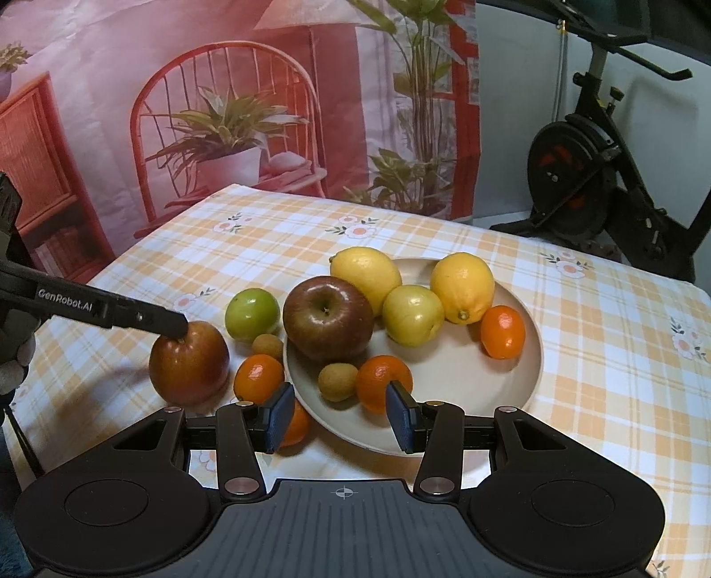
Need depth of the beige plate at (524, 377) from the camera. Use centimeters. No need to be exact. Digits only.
21

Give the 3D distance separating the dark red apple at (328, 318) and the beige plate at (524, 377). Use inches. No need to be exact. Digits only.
6

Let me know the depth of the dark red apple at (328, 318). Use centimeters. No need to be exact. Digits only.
22

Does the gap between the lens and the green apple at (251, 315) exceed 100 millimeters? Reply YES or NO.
YES

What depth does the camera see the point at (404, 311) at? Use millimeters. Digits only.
235

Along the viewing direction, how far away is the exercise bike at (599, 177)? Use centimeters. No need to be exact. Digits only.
79

